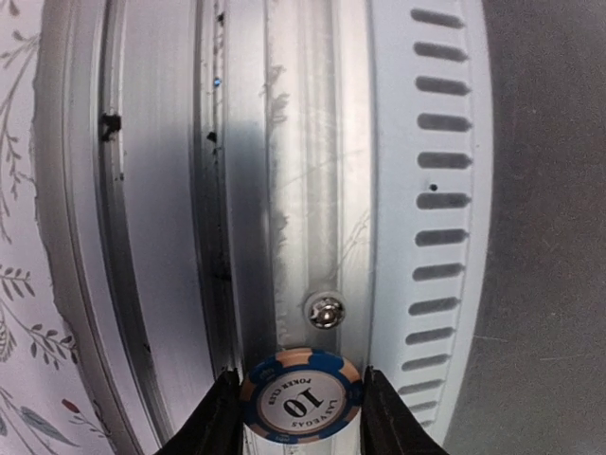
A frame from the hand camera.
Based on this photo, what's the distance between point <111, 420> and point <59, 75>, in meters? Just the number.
0.126

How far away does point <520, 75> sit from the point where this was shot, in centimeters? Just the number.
8.0

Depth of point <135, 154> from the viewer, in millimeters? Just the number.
79

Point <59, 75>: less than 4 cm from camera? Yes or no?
No

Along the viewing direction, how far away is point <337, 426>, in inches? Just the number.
3.5

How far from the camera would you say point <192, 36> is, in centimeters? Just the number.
7.4

